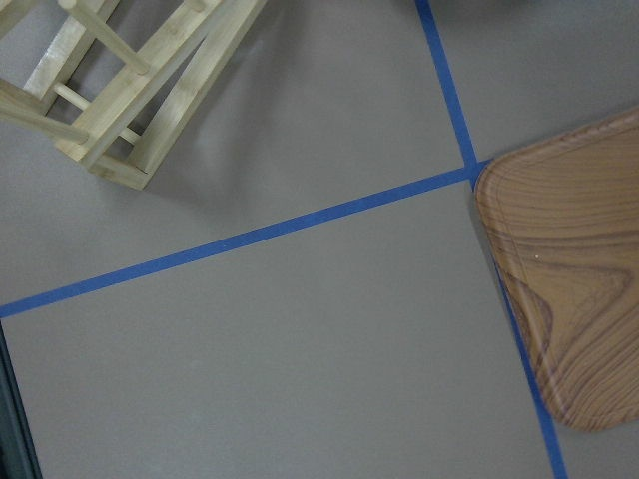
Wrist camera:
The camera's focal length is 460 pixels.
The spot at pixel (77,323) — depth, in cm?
Estimated at 37.3 centimeters.

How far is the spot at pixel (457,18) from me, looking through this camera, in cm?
Its depth is about 36.0 centimeters.

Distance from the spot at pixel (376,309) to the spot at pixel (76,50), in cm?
Straight line: 31.0 centimeters.

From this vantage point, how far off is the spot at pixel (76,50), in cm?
Around 36.2 centimeters.

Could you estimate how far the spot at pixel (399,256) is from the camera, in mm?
That's 360 millimeters.

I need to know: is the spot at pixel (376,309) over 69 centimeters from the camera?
Nope.

